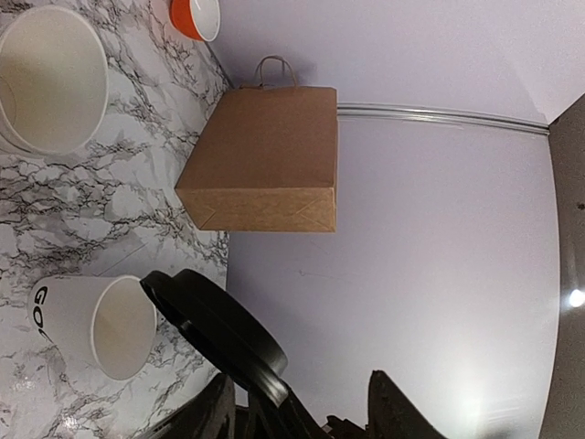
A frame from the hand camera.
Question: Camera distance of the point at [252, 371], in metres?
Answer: 0.118 m

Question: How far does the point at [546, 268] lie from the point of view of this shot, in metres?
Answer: 0.673 m

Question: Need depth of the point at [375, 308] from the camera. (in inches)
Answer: 28.9 in

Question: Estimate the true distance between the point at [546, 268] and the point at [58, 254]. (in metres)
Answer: 1.039 m

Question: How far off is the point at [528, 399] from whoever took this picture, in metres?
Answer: 0.611 m

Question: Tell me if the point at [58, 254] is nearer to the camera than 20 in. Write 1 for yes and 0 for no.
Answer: 1

